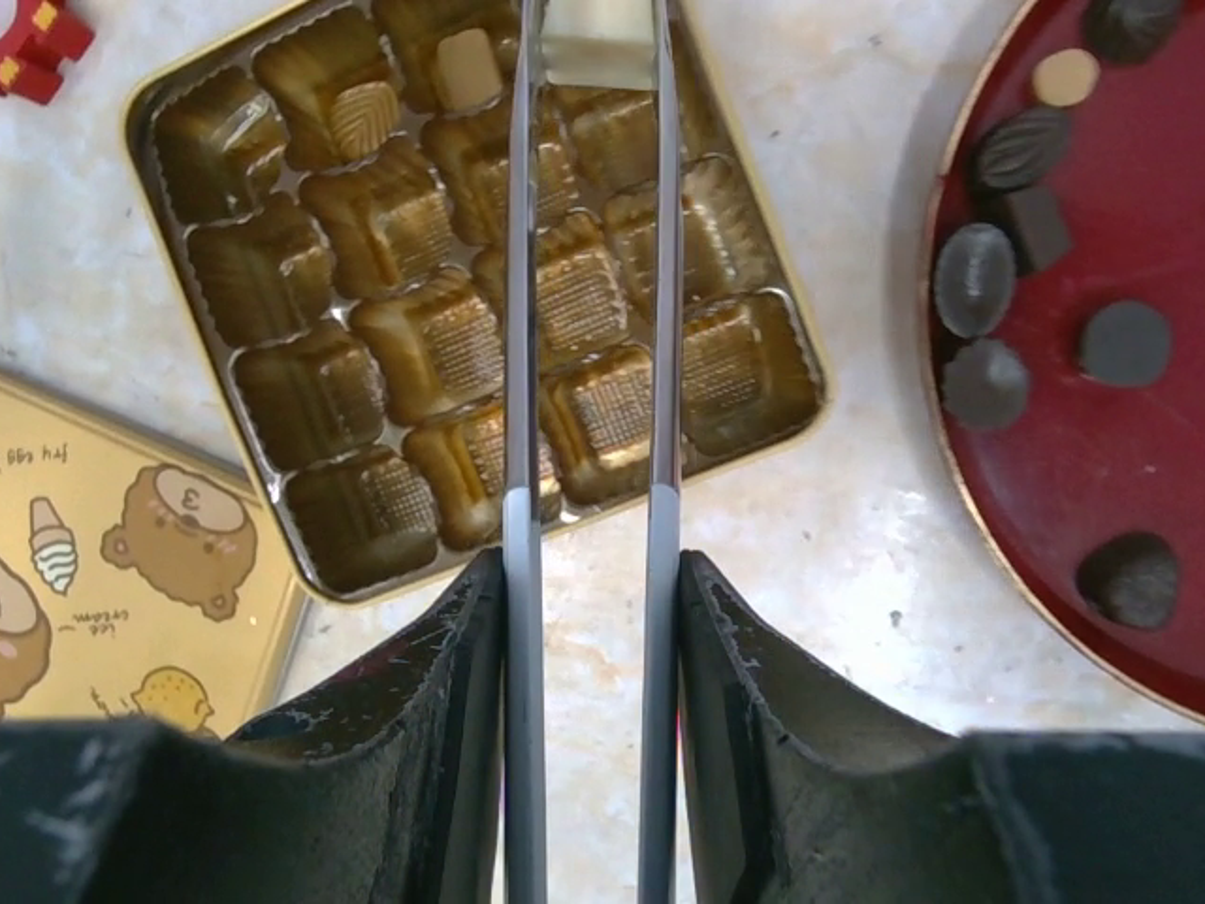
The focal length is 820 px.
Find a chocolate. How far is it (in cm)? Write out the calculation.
Location: (976, 264)
Edges: (974, 223), (974, 336)
Size in the image = 336 - 223 = 113 px
Physical size: about 3.7 cm
Depth = focal length * physical size / size in the image = 820 * 3.7 / 113 = 26.8 cm
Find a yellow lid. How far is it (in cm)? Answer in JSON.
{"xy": [72, 592], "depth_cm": 32.2}
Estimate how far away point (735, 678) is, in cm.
8.8
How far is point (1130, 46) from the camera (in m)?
0.263
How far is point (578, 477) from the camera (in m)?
0.285
